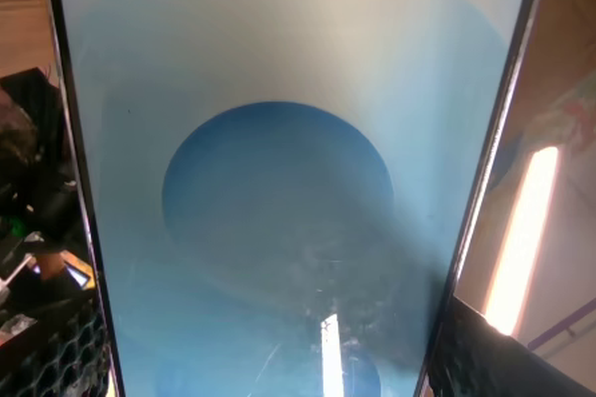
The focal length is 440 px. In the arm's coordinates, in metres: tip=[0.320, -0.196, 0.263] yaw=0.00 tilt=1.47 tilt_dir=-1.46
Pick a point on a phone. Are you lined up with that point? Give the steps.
Phone: at (289, 47)
Spot straight below the gripper: (269, 311)
Gap right in the picture ≈ 0.044 m
Gap up in the picture ≈ 0.011 m
Picture right, in the arm's axes = (cos(yaw), sin(yaw)) = (cos(0.00), sin(0.00)) = (1.000, 0.000)
Picture up, in the arm's axes = (-sin(yaw), cos(yaw)) = (0.000, 1.000)
Move = gap right * picture right + gap up * picture up = 0.044 * (1.000, 0.000) + 0.011 * (0.000, 1.000) = (0.044, 0.011) m
Goal = tip + move = (0.320, -0.196) + (0.044, 0.011) = (0.364, -0.185) m
Length of the move = sqrt(0.044^2 + 0.011^2) = 0.045 m
Lined up (within 0.02 m)? 0.045 >= 0.02, so no
